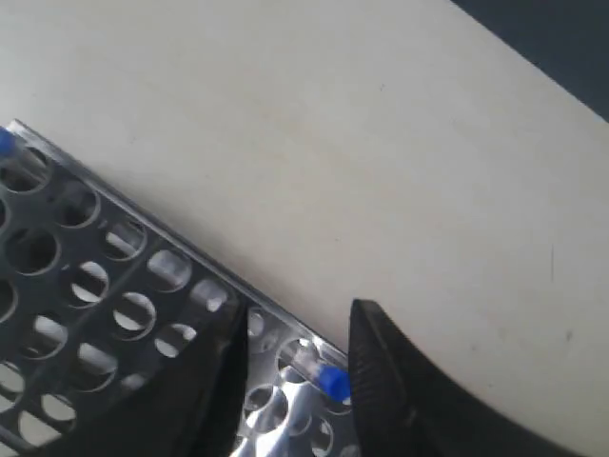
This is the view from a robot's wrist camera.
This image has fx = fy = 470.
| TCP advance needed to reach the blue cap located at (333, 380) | 6 cm. |
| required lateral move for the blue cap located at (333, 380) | Right. |
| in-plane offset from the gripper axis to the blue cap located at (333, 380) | Right 1 cm; down 6 cm. |
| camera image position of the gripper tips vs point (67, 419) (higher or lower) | Higher. |
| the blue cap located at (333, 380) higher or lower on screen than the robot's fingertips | Lower. |
